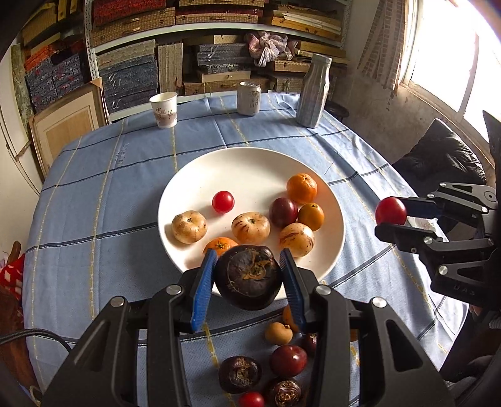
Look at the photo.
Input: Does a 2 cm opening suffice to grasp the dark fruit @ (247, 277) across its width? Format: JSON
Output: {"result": false}
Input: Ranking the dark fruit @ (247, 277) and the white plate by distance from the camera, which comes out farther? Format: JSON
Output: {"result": "white plate"}
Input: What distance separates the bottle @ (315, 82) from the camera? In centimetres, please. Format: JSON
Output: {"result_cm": 39.2}
